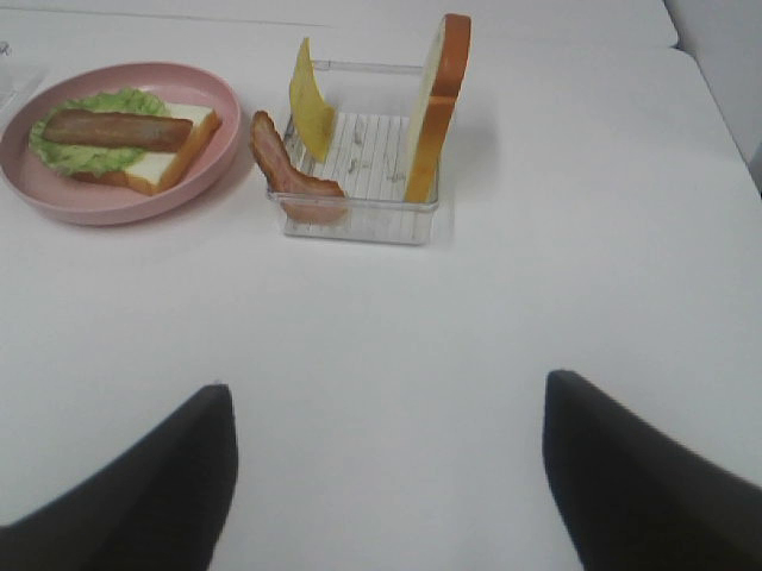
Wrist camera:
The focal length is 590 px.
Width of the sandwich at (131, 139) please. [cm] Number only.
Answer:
14.4
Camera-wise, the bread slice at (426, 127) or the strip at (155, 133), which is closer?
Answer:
bread slice
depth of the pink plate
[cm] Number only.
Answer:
49.6
